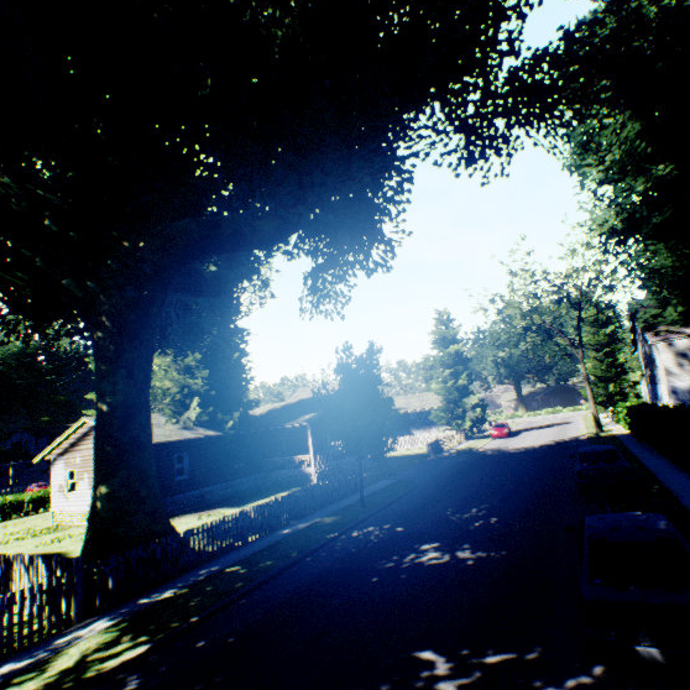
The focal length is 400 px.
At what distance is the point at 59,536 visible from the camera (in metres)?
23.3

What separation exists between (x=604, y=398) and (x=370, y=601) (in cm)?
4854

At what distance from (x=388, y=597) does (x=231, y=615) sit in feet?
12.3

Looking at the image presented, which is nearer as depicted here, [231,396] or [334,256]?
[334,256]

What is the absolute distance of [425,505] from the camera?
1748 cm

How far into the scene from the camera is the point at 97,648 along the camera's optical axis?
8664mm

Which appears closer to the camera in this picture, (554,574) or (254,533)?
(554,574)

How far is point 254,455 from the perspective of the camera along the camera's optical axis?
3154cm

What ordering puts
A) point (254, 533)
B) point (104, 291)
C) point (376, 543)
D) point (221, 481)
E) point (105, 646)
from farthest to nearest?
point (221, 481), point (254, 533), point (104, 291), point (376, 543), point (105, 646)

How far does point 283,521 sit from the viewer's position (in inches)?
690

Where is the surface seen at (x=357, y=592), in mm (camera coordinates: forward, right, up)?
(9610, 327, -5996)

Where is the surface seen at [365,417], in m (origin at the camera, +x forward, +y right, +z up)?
(18.65, 0.98, -3.42)

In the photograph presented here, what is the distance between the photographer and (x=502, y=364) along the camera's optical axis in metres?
78.5

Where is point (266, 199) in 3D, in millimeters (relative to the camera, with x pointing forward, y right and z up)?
(15365, -3015, 5609)

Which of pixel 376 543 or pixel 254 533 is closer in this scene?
pixel 376 543

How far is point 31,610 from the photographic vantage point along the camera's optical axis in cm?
968

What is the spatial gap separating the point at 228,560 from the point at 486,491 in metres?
11.6

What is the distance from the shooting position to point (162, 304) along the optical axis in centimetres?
1538

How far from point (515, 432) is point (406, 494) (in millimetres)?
33207

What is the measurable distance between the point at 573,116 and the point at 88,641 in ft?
70.6

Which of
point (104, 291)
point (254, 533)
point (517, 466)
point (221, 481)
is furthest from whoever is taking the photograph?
point (221, 481)

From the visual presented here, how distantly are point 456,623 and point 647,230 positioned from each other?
29964 mm

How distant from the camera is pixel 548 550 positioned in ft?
34.0
